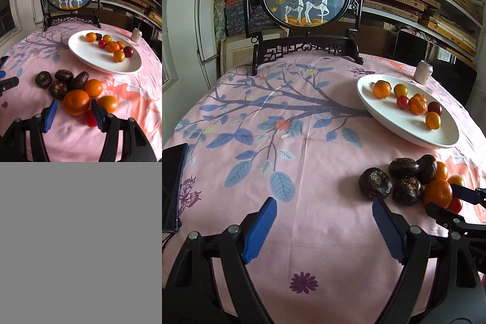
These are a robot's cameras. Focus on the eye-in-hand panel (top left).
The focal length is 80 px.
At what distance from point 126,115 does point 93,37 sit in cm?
26.1

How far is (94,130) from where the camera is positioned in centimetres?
11.7

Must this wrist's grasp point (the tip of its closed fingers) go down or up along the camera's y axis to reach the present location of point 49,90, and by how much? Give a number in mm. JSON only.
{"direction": "up", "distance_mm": 19}

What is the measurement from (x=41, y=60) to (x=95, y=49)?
180mm

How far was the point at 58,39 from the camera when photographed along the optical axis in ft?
0.985

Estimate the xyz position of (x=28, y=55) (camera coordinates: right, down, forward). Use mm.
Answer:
(-206, -104, 238)

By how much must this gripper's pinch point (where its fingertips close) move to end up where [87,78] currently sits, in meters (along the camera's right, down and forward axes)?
(0.021, -0.042, 0.015)

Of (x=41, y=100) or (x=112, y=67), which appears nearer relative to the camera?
(x=41, y=100)

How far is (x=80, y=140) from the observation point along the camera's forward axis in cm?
10.5

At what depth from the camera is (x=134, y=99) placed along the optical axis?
0.488 ft

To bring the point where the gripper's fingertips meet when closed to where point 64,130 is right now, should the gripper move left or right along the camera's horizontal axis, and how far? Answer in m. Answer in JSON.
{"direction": "left", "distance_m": 0.019}

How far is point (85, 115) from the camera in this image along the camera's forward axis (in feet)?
0.385

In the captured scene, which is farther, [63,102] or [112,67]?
[112,67]

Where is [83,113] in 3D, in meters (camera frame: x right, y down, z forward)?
(0.004, 0.052, 0.117)

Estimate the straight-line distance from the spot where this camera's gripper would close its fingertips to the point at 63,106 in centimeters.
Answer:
3.0

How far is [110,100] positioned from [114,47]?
0.588 ft

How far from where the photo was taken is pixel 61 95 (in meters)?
0.137

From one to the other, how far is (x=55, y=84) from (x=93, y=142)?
0.136 m

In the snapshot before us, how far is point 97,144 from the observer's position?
0.101 meters

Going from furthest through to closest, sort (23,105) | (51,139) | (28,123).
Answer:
(23,105), (51,139), (28,123)

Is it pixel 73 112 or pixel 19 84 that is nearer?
pixel 73 112

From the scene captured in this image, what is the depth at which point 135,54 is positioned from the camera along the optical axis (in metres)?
0.217

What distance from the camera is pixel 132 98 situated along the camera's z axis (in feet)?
0.495

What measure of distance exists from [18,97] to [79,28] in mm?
458

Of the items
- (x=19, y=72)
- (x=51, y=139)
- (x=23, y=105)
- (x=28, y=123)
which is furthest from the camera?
(x=19, y=72)

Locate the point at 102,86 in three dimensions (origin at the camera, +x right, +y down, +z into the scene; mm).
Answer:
(41, 11, 143)

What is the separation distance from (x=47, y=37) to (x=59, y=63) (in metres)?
0.250
